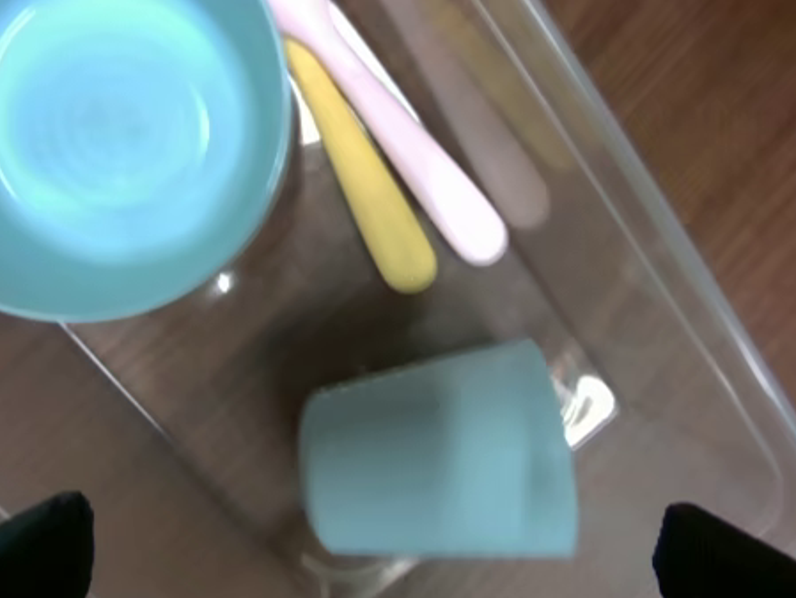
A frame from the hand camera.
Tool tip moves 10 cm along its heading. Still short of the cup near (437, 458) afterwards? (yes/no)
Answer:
no
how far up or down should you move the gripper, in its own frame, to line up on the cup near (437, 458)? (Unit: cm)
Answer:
down: 3.5 cm
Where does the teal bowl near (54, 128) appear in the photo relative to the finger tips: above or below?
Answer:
above
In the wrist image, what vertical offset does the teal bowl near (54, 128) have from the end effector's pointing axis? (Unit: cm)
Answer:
up: 4.4 cm
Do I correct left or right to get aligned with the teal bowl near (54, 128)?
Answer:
left
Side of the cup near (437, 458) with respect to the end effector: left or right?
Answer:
right
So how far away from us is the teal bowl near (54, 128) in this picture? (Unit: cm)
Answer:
about 19.4 cm
